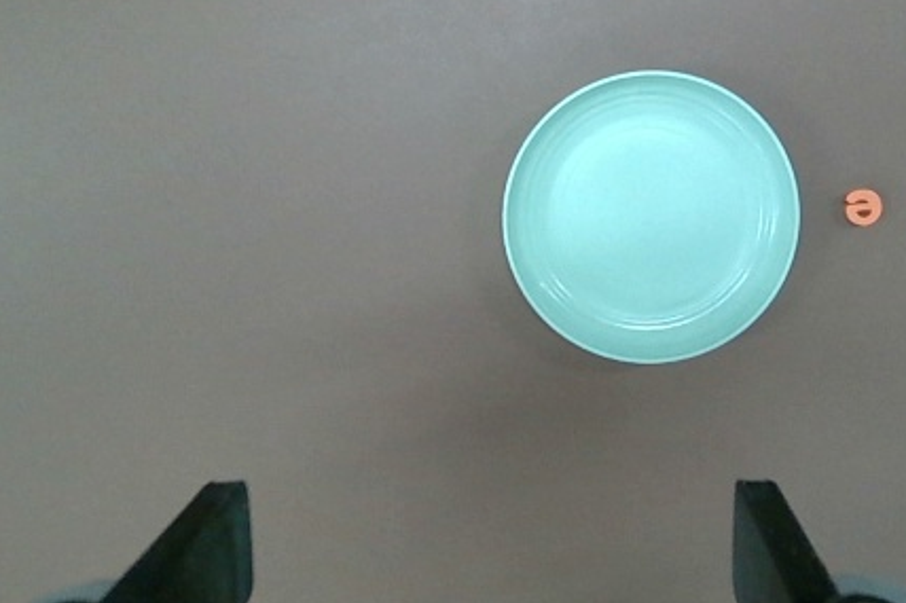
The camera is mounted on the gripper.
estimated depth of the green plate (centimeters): 56.5
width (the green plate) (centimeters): 19.7
